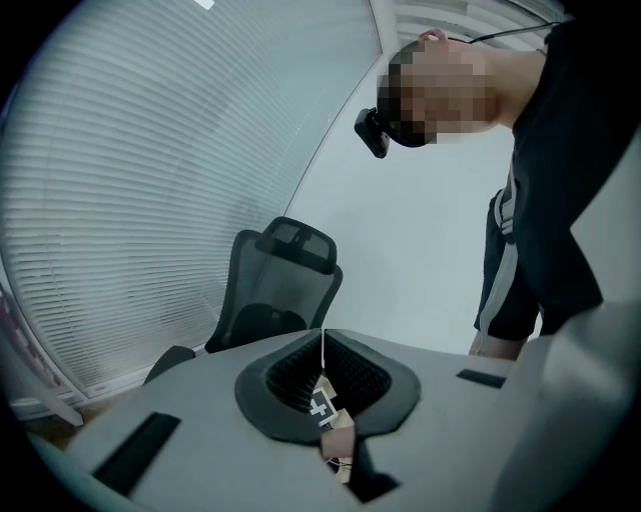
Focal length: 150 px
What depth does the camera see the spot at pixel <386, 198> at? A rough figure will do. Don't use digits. seventy-one centimetres
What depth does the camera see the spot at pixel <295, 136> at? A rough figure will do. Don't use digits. fifty-eight centimetres
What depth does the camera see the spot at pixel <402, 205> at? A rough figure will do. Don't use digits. seventy centimetres
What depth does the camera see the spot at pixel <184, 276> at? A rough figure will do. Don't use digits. forty-eight centimetres
